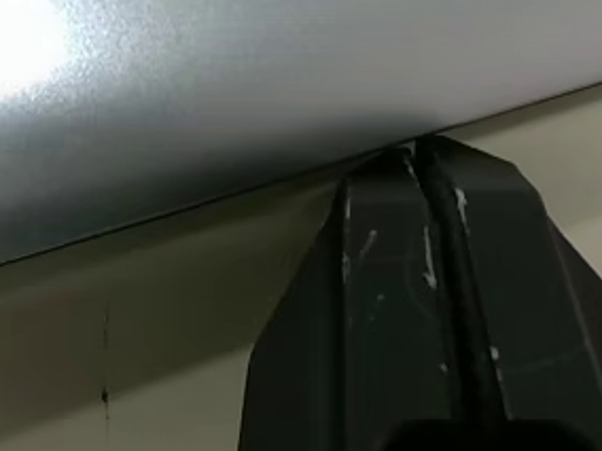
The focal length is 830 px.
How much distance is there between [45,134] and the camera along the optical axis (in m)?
0.078

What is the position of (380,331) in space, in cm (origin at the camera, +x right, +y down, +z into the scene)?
(0.6, 0.8, 6.5)

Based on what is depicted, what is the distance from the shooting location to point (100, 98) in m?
0.079

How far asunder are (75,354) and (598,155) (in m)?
0.066

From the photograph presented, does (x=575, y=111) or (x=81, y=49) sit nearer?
(x=81, y=49)

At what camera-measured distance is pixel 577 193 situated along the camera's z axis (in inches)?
4.03

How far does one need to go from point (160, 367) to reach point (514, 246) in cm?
3.9

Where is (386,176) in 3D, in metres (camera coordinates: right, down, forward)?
(0.008, -0.005, 0.078)

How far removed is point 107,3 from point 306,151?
2.5 centimetres

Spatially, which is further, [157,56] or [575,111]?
[575,111]

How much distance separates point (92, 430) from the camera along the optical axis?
8.9cm

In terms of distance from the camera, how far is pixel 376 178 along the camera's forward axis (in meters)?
0.077

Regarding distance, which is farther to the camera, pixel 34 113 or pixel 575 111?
pixel 575 111

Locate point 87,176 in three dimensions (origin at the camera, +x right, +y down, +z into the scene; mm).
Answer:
(-20, -5, 81)

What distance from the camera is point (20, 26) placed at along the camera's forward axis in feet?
0.245

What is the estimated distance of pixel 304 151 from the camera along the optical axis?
88mm

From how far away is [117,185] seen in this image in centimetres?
8.3

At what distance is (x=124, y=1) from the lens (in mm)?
77

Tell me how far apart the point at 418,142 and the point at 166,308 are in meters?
0.031

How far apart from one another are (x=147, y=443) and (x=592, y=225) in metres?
0.058

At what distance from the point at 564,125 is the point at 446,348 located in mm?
47
